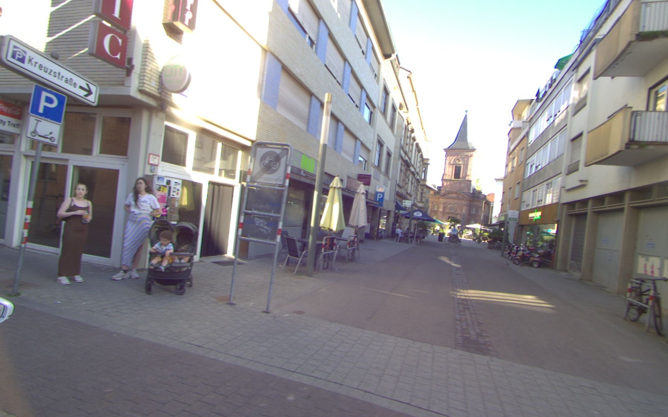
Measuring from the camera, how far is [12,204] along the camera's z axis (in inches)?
294

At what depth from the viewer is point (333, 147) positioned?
1604 centimetres

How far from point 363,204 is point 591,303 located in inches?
296

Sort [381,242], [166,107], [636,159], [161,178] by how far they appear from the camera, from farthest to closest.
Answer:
[381,242] → [636,159] → [161,178] → [166,107]

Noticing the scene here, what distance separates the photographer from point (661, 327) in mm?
7041

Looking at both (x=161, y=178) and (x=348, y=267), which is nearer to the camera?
(x=161, y=178)

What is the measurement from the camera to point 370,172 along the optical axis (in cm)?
2274

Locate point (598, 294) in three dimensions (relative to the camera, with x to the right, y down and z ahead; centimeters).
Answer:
(921, 260, 1204)

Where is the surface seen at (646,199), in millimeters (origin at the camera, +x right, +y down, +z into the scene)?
(10669, -597, 11776)

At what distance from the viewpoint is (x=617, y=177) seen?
43.5ft

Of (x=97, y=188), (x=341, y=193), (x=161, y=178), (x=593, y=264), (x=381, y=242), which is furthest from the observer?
(x=381, y=242)

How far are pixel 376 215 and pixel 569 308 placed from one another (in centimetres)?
1903

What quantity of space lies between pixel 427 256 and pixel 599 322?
1204 centimetres

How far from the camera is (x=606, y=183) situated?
14147mm

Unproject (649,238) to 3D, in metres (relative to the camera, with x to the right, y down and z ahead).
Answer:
(10.63, 0.68, 11.62)

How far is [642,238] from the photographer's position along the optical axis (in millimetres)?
12061

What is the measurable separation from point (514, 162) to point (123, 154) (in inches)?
1584

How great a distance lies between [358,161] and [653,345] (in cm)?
1545

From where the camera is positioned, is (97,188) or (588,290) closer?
(588,290)

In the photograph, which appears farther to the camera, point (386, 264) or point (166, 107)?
point (386, 264)

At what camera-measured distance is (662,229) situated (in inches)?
432

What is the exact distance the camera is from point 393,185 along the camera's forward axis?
31.4 metres

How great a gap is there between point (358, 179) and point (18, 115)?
1470 centimetres
